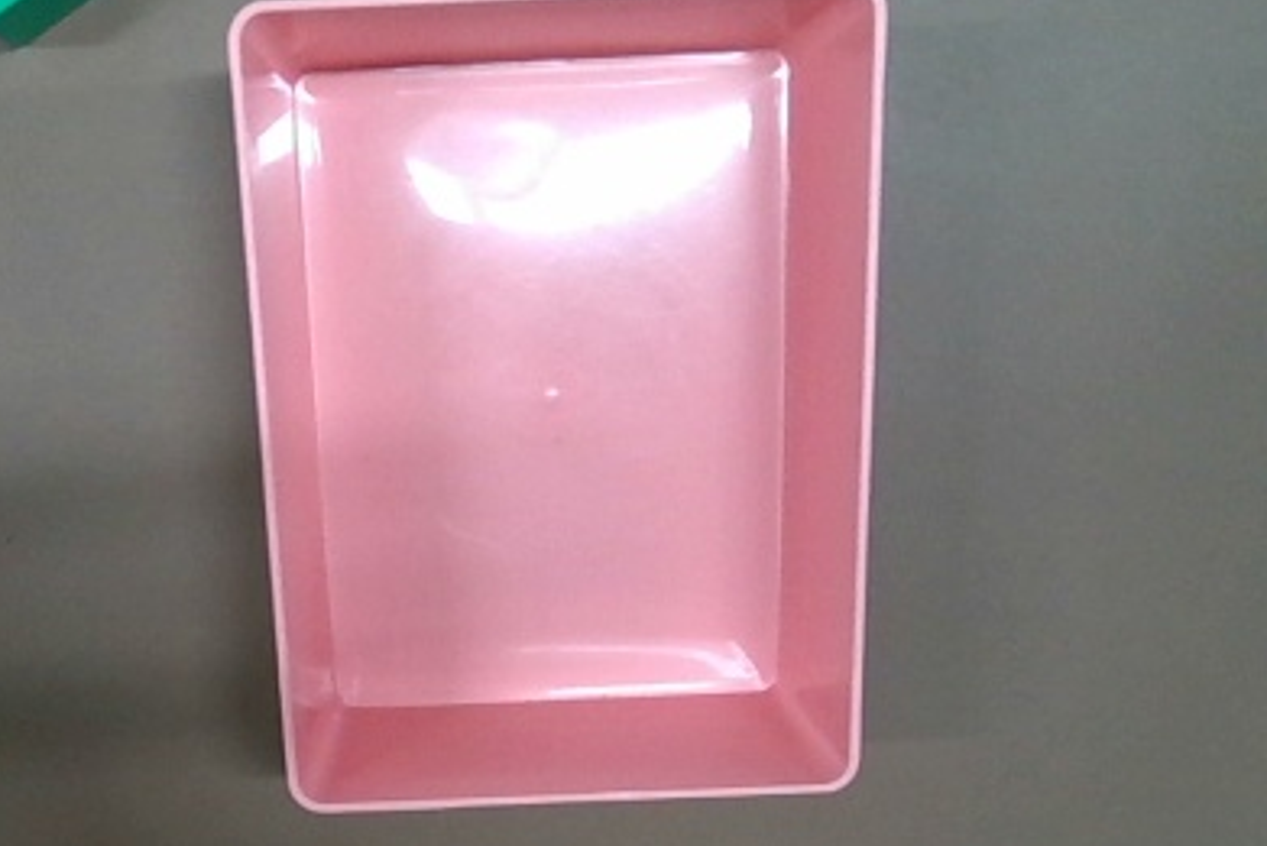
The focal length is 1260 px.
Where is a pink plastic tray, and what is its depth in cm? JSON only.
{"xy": [565, 222], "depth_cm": 56.4}
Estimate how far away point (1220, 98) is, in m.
0.547
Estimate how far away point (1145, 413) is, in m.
0.584
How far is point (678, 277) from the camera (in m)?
0.569
